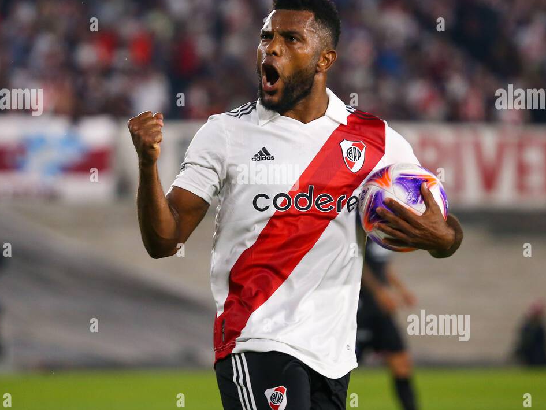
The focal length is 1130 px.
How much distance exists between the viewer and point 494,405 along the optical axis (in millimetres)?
11984

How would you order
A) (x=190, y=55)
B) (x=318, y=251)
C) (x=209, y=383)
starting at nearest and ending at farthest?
(x=318, y=251) → (x=209, y=383) → (x=190, y=55)

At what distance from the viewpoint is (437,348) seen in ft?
57.8

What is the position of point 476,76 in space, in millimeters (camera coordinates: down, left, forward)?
(-2206, -3483, 19276)

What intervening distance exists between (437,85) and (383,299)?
31.6 feet

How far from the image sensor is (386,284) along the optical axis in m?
10.5

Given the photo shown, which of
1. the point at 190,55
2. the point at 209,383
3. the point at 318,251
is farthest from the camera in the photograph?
the point at 190,55

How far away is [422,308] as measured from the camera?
59.3 feet

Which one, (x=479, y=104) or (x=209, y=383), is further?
(x=479, y=104)

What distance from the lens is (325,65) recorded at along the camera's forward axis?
15.3 ft

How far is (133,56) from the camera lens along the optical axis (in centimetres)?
1819

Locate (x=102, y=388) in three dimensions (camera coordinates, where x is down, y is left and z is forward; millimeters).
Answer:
(2234, 2073, 13676)

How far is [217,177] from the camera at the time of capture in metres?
4.49

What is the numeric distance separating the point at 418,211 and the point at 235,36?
14704 mm

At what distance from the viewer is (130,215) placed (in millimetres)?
17616

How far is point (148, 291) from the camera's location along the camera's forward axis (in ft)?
56.1

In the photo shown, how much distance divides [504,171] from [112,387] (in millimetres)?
7664

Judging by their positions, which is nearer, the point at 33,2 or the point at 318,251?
the point at 318,251

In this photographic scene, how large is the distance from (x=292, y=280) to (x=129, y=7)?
603 inches

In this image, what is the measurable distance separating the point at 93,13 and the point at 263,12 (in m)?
2.94

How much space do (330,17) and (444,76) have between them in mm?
14843

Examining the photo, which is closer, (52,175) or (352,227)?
(352,227)

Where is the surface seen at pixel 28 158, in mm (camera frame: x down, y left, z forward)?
(-685, 3630, 16655)
